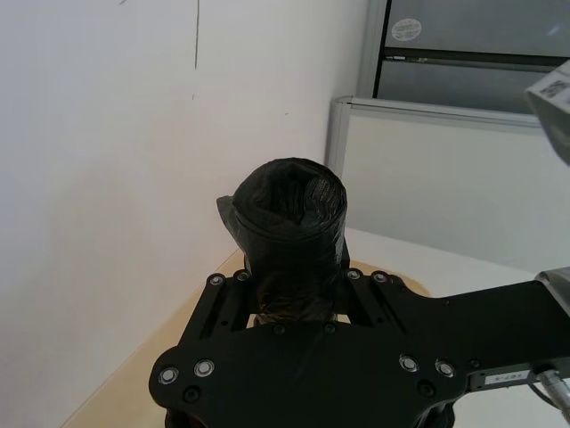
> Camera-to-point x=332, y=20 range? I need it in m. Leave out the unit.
0.578
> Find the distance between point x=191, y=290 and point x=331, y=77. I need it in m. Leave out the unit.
0.469
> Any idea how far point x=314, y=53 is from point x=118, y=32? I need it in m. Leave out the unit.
0.385
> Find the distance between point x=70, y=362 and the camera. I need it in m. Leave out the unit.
0.256
